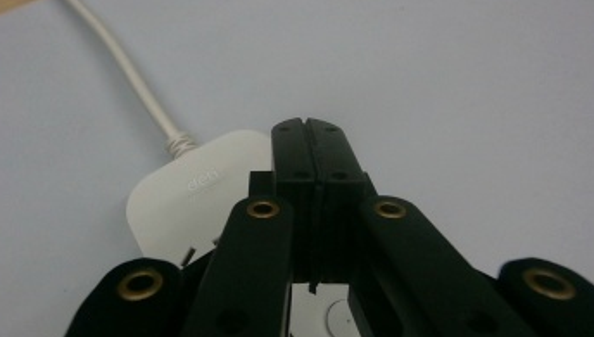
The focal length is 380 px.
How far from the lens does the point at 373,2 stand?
246 millimetres

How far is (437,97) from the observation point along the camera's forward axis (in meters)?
0.21

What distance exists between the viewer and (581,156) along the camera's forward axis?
0.667 ft

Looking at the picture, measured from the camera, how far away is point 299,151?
3.76 inches

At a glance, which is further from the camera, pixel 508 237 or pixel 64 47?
pixel 64 47

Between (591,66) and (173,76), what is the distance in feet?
0.81

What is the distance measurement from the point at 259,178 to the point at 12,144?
0.17 m

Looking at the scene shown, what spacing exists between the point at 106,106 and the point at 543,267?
0.21 meters

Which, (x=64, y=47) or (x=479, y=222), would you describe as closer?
(x=479, y=222)

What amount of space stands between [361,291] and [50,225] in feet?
0.53

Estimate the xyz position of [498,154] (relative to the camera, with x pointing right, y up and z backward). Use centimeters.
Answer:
(10.5, 0.7, -20.1)

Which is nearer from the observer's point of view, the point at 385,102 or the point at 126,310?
the point at 126,310

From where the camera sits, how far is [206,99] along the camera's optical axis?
20.6 centimetres

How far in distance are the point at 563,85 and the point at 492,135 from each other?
0.199 feet

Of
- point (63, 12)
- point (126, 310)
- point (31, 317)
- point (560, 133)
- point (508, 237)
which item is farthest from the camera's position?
point (63, 12)

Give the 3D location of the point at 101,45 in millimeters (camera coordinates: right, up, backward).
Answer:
(-119, 74, -219)

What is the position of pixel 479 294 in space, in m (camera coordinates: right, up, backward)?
(0.027, -0.019, -0.057)

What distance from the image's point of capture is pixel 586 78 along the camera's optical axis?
0.23m

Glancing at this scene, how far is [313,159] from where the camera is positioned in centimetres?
9.4

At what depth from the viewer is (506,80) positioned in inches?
8.79

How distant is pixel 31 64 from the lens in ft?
0.69

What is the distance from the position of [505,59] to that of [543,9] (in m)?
0.06

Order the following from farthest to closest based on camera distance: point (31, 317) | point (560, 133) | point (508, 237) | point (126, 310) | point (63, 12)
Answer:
point (63, 12) → point (560, 133) → point (508, 237) → point (31, 317) → point (126, 310)
